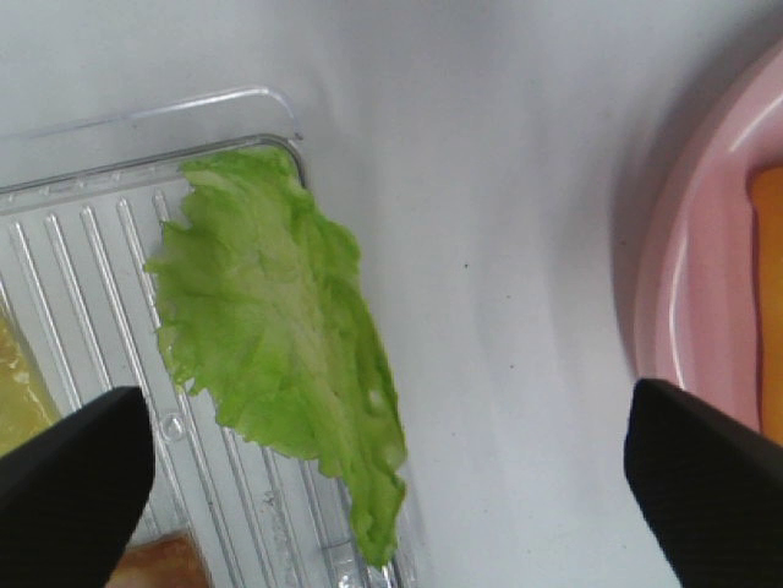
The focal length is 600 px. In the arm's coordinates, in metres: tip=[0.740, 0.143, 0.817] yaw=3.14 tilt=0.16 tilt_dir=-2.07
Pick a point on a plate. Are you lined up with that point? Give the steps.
Plate: pixel (694, 317)
Spot straight below the gripper: (375, 359)
Gap right in the image: about 0.111 m
Gap up in the image: about -0.002 m
Image right, in the arm's axes = (cos(yaw), sin(yaw)) = (cos(3.14), sin(3.14)) = (-1.000, 0.002)
Image up, in the arm's axes = (-sin(yaw), cos(yaw)) = (-0.002, -1.000)
Move = gap right * image right + gap up * image up = 0.111 * (-1.000, 0.002) + (-0.002) * (-0.002, -1.000) = (-0.111, 0.002) m
Goal = tip + move = (0.740, 0.143) + (-0.111, 0.002) = (0.629, 0.145) m
Distance to move = sqrt((-0.111)^2 + 0.002^2) = 0.111 m
Lined up (within 0.02 m)? 0.111 >= 0.02, so no
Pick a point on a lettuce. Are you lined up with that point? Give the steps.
Lettuce: pixel (267, 325)
Spot straight below the gripper: (375, 359)
Gap right in the image: about -0.030 m
Gap up in the image: about 0.001 m
Image right, in the arm's axes = (cos(yaw), sin(yaw)) = (cos(3.14), sin(3.14)) = (-1.000, 0.002)
Image up, in the arm's axes = (-sin(yaw), cos(yaw)) = (-0.002, -1.000)
Move = gap right * image right + gap up * image up = -0.030 * (-1.000, 0.002) + 0.001 * (-0.002, -1.000) = (0.030, -0.001) m
Goal = tip + move = (0.740, 0.143) + (0.030, -0.001) = (0.770, 0.142) m
Distance to move = sqrt(0.030^2 + (-0.001)^2) = 0.030 m
Lined up (within 0.02 m)? 0.030 >= 0.02, so no
